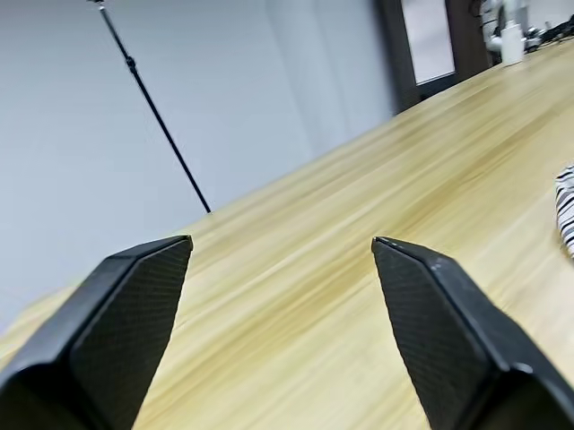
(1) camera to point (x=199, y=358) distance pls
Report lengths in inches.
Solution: 10.9 in
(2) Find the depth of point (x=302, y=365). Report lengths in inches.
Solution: 8.8 in
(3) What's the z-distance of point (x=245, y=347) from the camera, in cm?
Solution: 26.9 cm
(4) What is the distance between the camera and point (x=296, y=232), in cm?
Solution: 47.6 cm
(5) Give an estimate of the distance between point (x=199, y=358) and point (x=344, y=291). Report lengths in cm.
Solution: 16.5 cm
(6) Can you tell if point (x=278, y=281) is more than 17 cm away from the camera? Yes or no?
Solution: yes
